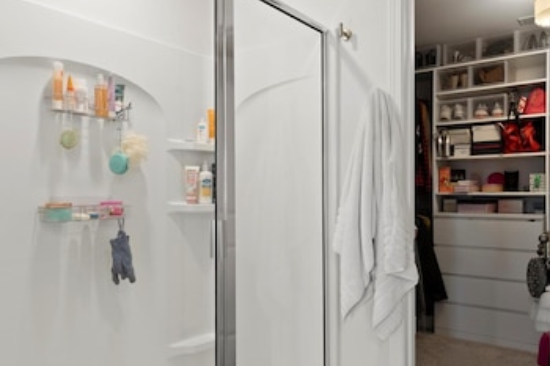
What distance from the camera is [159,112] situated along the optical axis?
7.79ft

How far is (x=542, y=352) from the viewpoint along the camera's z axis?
256 centimetres

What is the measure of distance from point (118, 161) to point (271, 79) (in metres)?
0.80

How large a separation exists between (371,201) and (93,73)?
4.53 ft

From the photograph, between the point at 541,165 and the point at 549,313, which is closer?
the point at 549,313

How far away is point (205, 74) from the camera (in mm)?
2165

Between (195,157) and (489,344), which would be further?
(489,344)

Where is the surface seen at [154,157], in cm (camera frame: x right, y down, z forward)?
(-56, -12, 232)

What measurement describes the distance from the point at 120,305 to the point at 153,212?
1.54 ft

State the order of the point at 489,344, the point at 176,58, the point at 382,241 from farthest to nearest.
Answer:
the point at 489,344, the point at 176,58, the point at 382,241

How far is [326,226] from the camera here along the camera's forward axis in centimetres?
219

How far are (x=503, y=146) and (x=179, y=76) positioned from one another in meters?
2.67

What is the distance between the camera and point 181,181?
91.4 inches

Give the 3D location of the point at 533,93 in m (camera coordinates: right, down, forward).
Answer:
(2.04, -0.70, 3.60)

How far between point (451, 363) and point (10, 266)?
8.97 feet

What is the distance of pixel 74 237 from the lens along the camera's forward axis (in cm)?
219

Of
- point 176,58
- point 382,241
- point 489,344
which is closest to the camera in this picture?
point 382,241

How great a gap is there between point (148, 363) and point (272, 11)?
1.77 meters

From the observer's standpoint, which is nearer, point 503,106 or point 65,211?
point 65,211

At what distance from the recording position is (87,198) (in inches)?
86.8

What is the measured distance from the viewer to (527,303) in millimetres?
3357

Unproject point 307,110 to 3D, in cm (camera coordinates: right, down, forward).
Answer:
(16, -33, 222)

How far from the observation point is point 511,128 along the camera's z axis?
3685mm
